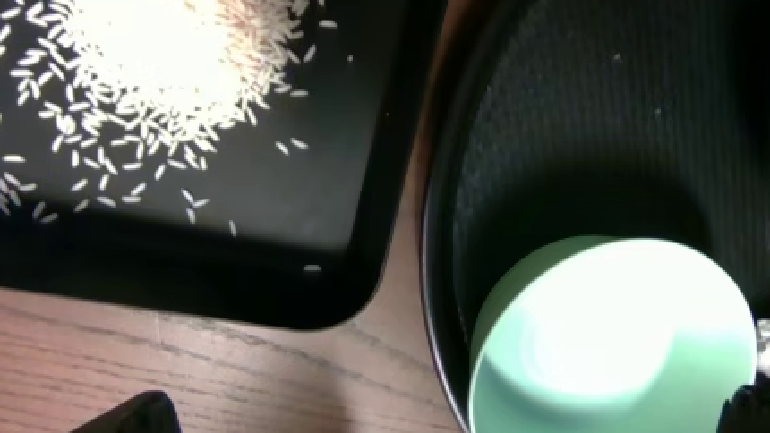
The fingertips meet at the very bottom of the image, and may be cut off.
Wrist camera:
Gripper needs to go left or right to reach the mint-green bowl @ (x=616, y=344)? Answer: Right
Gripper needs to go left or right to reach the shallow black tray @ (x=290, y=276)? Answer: Left
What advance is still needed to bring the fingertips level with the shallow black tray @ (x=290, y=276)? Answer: 5.1 inches
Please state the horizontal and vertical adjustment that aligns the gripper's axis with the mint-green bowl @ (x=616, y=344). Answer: Right 3.0 inches, then down 4.0 inches
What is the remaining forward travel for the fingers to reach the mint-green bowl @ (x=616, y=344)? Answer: 5.7 inches
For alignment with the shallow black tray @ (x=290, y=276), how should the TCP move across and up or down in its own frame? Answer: Left 2.6 inches, then down 2.1 inches
